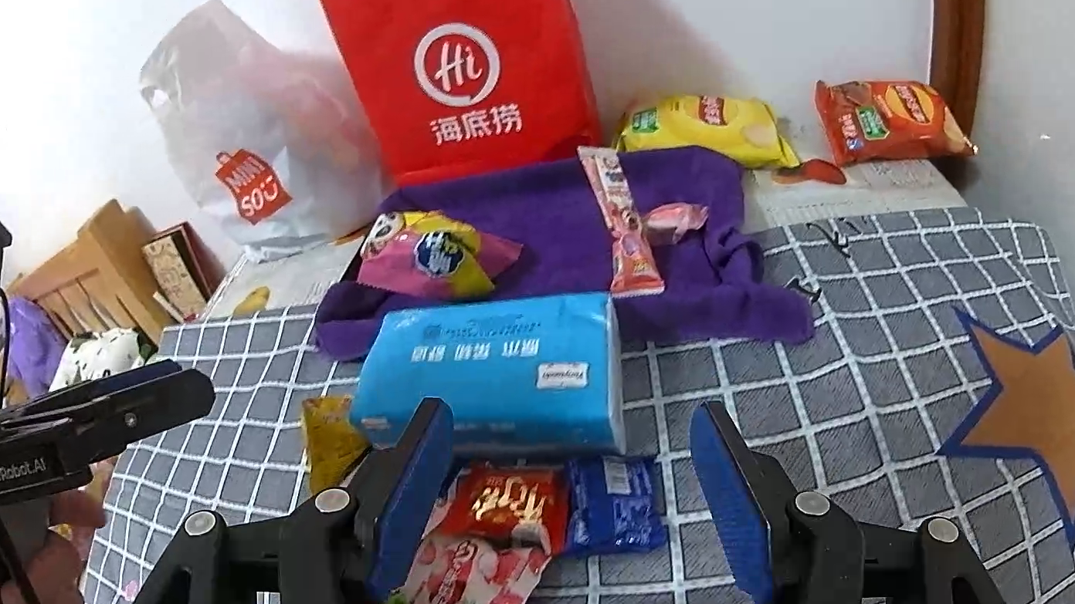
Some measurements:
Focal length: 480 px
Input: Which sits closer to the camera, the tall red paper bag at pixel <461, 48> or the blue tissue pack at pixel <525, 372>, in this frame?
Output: blue tissue pack
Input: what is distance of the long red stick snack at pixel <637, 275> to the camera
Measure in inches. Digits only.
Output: 13.4
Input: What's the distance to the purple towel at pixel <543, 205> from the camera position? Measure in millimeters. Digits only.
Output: 462
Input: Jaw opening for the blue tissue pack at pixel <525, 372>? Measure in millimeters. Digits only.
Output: 92
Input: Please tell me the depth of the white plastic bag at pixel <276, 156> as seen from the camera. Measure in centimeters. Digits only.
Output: 41.8
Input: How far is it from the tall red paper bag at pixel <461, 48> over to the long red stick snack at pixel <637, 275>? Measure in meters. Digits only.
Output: 0.259
